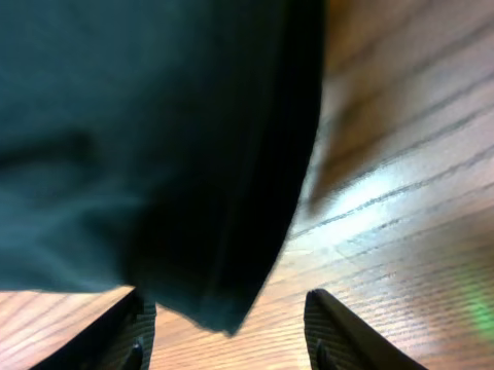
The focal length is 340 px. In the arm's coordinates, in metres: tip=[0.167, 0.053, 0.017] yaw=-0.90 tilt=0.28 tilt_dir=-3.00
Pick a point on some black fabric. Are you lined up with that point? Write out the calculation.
Black fabric: pixel (111, 116)
Going straight down, the gripper lands at: (238, 246)
Error right in the picture ≈ -0.036 m
Error up in the picture ≈ 0.044 m
Picture right, in the arm's axes = (cos(yaw), sin(yaw)) = (cos(-0.90), sin(-0.90)) = (0.622, -0.783)
Picture up, in the arm's axes = (-sin(yaw), cos(yaw)) = (0.783, 0.622)
Move = error right × picture right + error up × picture up = -0.036 × (0.622, -0.783) + 0.044 × (0.783, 0.622) = (0.012, 0.056) m
Target = tip + move = (0.167, 0.053) + (0.012, 0.056) = (0.179, 0.109) m
Length of the move = √(0.012² + 0.056²) = 0.057 m
Lined up (within 0.02 m)? 0.057 ≥ 0.02, so no
